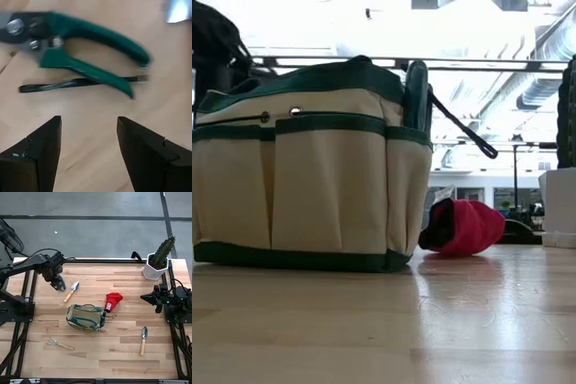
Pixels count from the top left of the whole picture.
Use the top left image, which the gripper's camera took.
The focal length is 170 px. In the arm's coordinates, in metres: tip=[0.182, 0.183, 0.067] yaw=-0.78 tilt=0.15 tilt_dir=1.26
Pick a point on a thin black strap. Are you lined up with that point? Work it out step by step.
Thin black strap: pixel (78, 84)
Spot straight below the gripper: (88, 101)
Error right in the picture ≈ -0.010 m
Error up in the picture ≈ 0.018 m
Picture right, in the arm's axes = (cos(yaw), sin(yaw)) = (cos(-0.78), sin(-0.78)) = (0.711, -0.703)
Picture up, in the arm's axes = (-sin(yaw), cos(yaw)) = (0.703, 0.711)
Move = error right × picture right + error up × picture up = -0.010 × (0.711, -0.703) + 0.018 × (0.703, 0.711) = (0.006, 0.020) m
Target = tip + move = (0.182, 0.183) + (0.006, 0.020) = (0.188, 0.203) m
Distance to move = √(0.006² + 0.020²) = 0.021 m
Lined up (within 0.02 m)? 0.021 ≥ 0.02, so no
